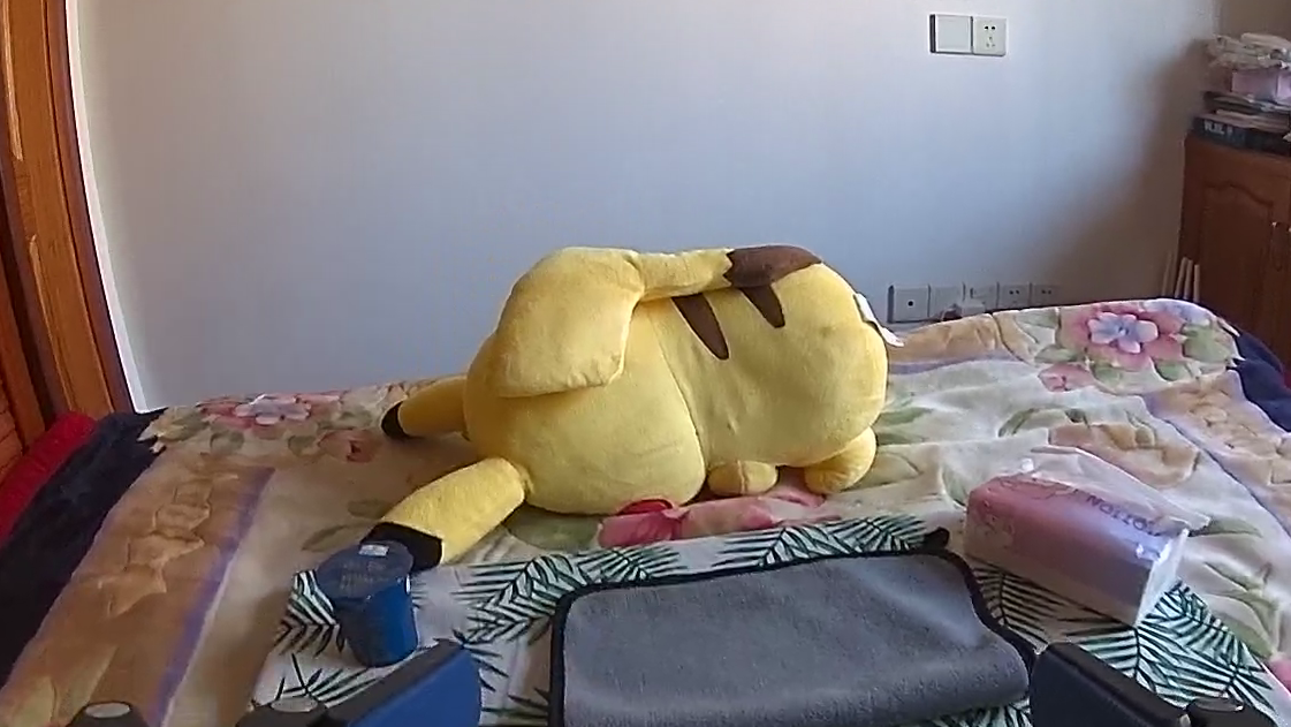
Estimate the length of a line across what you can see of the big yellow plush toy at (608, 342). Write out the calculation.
Real span ≈ 22.5 cm
Edge pixels: (591, 249), (638, 500)
Apparent span = sqrt((638 - 591)^2 + (500 - 249)^2) = 255 px
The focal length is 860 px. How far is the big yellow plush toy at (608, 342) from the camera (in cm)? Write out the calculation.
Distance from the camera = focal length * real span / apparent span = 860 * 22.5 / 255 = 75.9 cm
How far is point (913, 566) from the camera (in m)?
0.627
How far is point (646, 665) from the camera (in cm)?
53.1
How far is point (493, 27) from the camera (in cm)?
147.7
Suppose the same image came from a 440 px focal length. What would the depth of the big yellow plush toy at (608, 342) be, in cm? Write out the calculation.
Distance from the camera = focal length * real span / apparent span = 440 * 22.5 / 255 = 38.8 cm
